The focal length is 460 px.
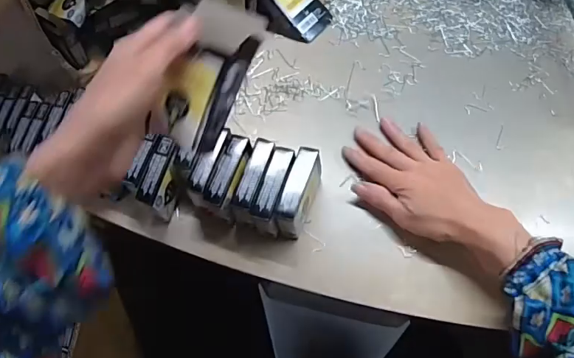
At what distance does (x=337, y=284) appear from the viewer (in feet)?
1.378

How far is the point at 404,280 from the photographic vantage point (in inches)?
16.28

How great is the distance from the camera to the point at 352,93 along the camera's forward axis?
50.7cm

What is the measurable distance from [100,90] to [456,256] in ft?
1.119

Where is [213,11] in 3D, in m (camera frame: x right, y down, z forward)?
(-0.055, -0.111, 0.294)

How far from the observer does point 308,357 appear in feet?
1.468

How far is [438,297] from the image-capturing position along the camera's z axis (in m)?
0.406

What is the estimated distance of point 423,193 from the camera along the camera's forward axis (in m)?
0.411

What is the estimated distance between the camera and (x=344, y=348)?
0.434 m

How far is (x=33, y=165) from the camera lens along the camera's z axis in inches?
9.45

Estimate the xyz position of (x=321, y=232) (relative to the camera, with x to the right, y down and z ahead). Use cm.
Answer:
(3.3, 5.2, 44.3)

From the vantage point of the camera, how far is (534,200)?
17.13 inches

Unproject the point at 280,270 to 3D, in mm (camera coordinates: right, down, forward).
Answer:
(-9, 88, 434)

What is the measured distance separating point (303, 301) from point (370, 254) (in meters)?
0.080
